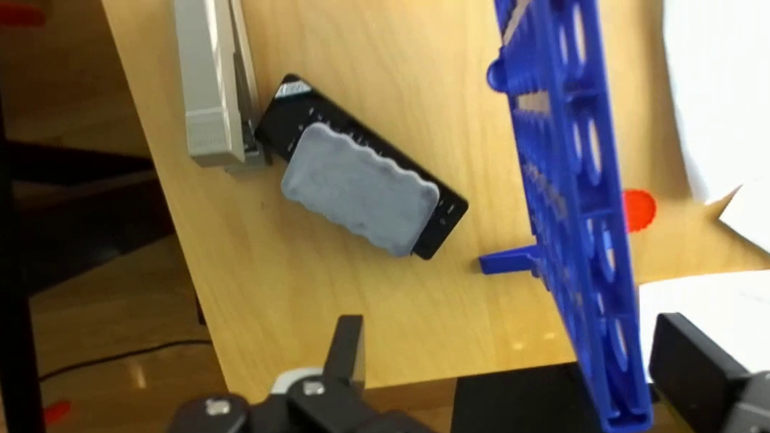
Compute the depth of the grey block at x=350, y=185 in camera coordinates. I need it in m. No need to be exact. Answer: 0.37 m
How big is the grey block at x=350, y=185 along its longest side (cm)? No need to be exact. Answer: 10 cm
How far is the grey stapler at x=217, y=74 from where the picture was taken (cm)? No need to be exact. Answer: 35 cm
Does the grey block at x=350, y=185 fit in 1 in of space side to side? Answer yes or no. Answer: No
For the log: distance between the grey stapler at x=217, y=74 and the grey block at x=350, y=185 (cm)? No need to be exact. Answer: 11 cm
